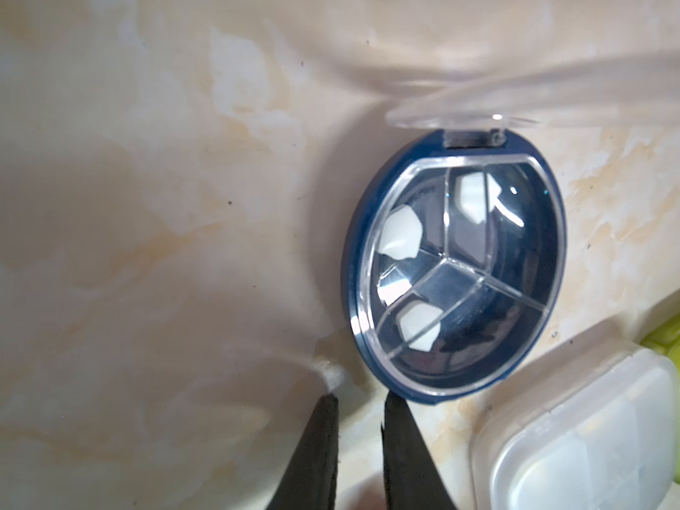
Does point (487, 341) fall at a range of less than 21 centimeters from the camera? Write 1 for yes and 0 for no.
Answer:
1
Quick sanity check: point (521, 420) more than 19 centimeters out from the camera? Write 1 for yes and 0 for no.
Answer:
0
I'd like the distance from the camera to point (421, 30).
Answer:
Close to 8.8 centimeters.
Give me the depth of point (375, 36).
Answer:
8.4 centimeters, roughly.
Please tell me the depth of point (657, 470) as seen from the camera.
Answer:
I'd say 13.8 centimeters.
